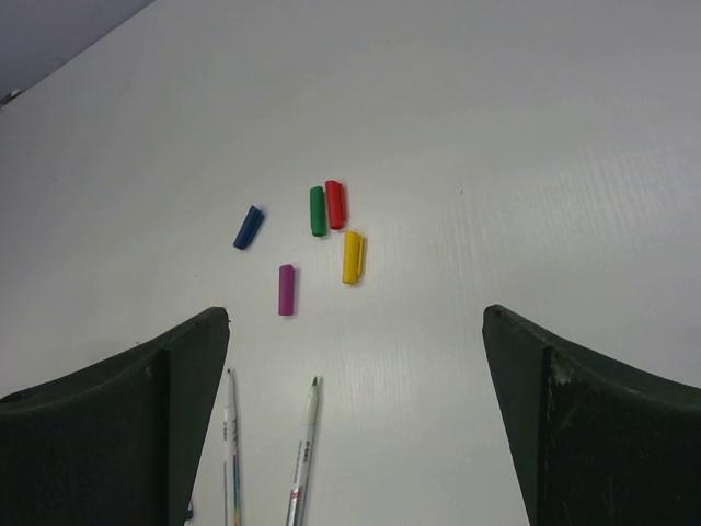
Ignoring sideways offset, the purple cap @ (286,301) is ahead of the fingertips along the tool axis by 12.1 cm.
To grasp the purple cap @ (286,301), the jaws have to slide left.
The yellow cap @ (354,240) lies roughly 18.8 cm from the fingertips.
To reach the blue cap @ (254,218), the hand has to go left.
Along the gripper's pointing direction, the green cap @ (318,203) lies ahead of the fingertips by 18.8 cm.
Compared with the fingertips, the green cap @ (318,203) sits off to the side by 3.2 cm to the left.
